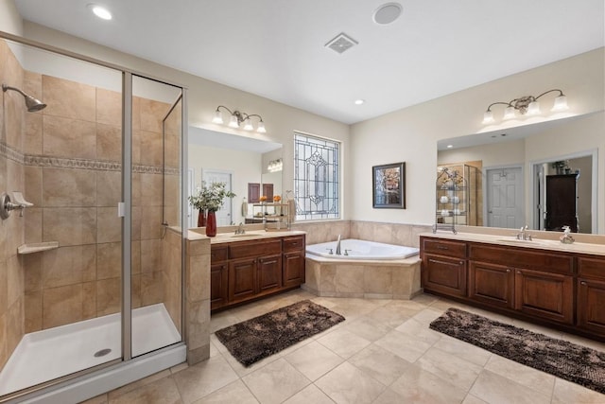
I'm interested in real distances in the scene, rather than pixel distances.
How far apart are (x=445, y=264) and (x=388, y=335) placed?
1.40 metres

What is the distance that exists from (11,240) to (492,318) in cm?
444

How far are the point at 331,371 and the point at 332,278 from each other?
144 centimetres

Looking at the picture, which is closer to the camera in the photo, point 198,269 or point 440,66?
point 198,269

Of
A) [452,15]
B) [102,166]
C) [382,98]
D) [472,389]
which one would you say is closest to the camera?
[472,389]

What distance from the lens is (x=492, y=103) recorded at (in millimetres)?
3162

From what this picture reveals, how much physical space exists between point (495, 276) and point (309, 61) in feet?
10.5

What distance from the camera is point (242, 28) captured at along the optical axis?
7.32ft

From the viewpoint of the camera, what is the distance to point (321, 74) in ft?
9.87

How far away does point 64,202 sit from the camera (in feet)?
7.48

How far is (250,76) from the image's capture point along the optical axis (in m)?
3.05

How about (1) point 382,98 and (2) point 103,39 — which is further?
(1) point 382,98

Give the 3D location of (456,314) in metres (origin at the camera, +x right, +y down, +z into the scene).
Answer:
(1.71, 1.25, 2.73)

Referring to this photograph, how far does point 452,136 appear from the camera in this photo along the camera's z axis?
11.5 feet

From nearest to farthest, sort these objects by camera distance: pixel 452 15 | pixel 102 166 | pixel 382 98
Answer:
1. pixel 452 15
2. pixel 102 166
3. pixel 382 98

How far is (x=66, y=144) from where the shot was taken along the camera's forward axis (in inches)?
89.8

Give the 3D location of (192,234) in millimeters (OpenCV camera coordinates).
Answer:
(-1000, 292, 2227)

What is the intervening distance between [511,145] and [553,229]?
1.09 m

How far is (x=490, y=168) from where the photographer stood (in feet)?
10.6

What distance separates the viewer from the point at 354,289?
10.5 ft

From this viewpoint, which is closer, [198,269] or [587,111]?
[198,269]

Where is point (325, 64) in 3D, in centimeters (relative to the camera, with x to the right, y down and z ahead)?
(26, -156, 280)

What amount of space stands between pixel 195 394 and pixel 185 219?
4.12ft
